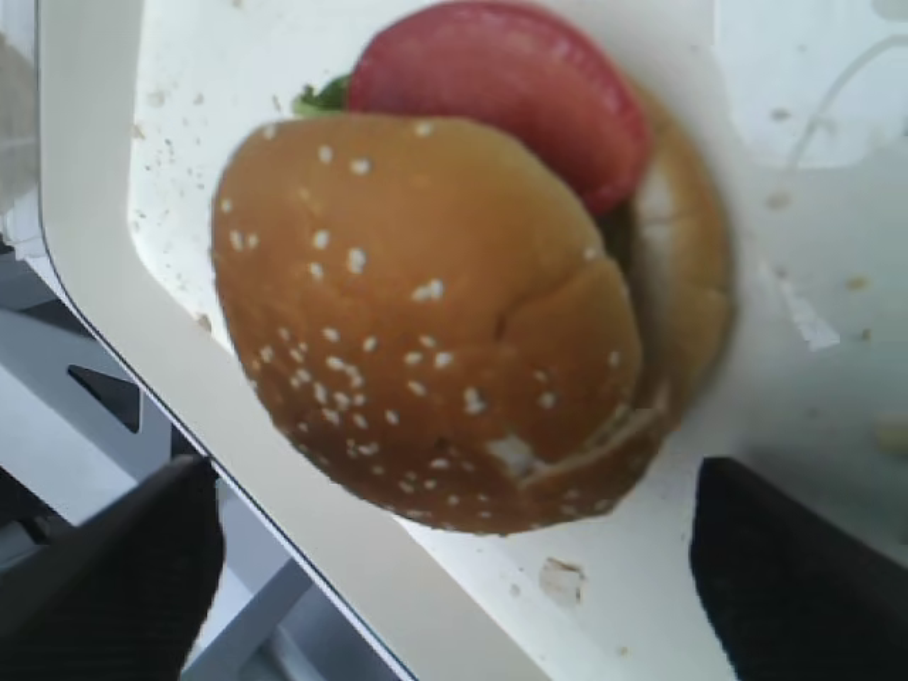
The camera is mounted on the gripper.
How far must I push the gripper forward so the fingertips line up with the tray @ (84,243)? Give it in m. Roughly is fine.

The tray @ (84,243): 0.13 m.

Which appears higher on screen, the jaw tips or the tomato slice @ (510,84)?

In the photo, the tomato slice @ (510,84) appears higher than the jaw tips.

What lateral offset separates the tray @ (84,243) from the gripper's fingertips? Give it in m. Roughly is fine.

It's 0.12 m left.

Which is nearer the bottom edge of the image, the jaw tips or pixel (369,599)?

Pixel (369,599) is closer to the bottom edge than the jaw tips.

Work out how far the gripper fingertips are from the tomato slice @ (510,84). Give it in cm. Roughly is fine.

I'd put it at 7 cm.

